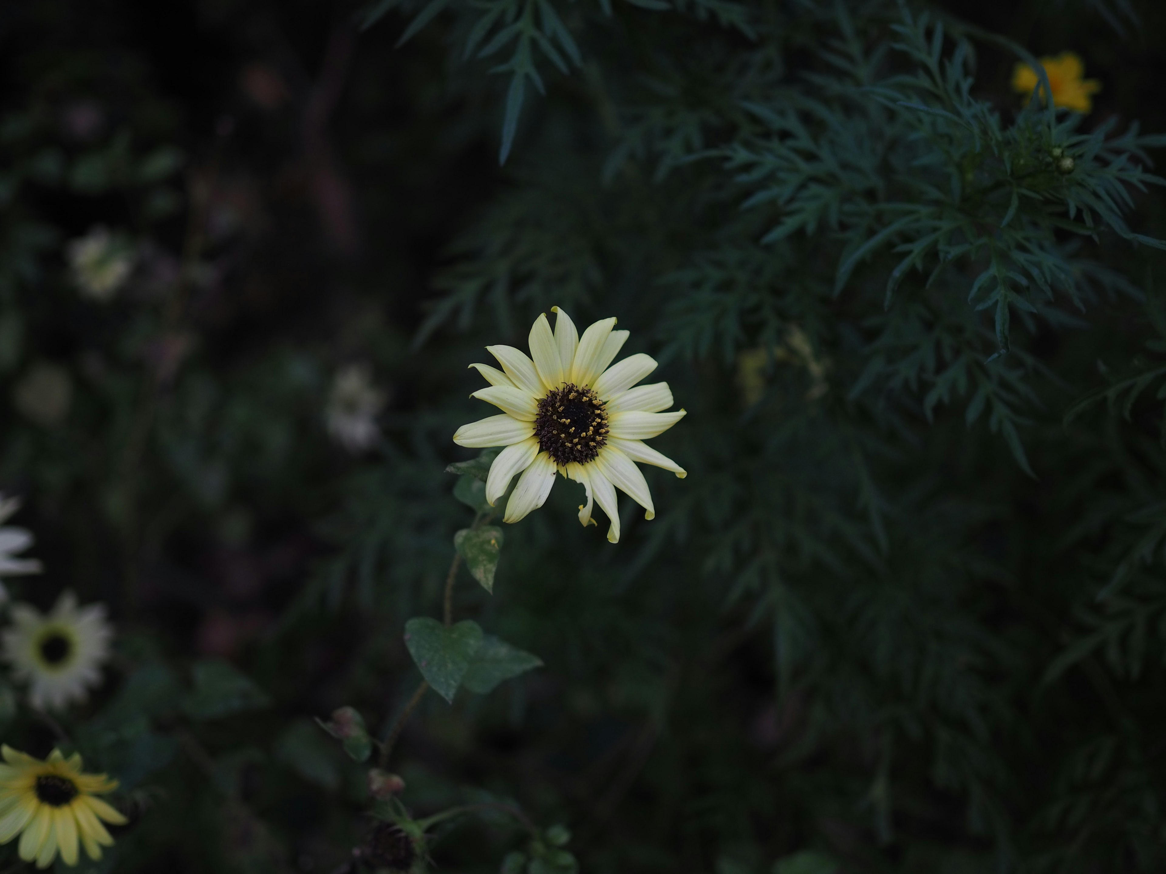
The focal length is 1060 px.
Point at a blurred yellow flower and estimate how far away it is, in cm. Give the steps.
Position in the image: (1060, 80)
Endpoints: (1014, 69), (1100, 90)
Apparent size = sqrt((1100 - 1014)^2 + (90 - 69)^2) = 89 px
Actual size: about 3.5 cm
Distance = focal length * actual size / apparent size = 1060 * 3.5 / 89 = 41.7 cm
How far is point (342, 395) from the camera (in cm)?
59.2
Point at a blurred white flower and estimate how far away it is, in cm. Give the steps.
Position in the image: (355, 408)
Endpoints: (353, 365), (355, 452)
Apparent size = sqrt((355 - 353)^2 + (452 - 365)^2) = 87 px
Actual size: about 4.9 cm
Distance = focal length * actual size / apparent size = 1060 * 4.9 / 87 = 59.7 cm
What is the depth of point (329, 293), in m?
0.66
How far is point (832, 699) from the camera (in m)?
0.43
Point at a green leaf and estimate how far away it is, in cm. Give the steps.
Position in the image: (220, 692)
Endpoints: (188, 692), (266, 693)
Apparent size = sqrt((266 - 188)^2 + (693 - 692)^2) = 78 px
Actual size: about 3.0 cm
Distance = focal length * actual size / apparent size = 1060 * 3.0 / 78 = 40.8 cm
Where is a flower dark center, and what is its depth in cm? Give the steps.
Position in the image: (571, 424)
Endpoints: (571, 385), (571, 460)
Apparent size = 460 - 385 = 75 px
Actual size: about 2.2 cm
Distance = focal length * actual size / apparent size = 1060 * 2.2 / 75 = 31.1 cm
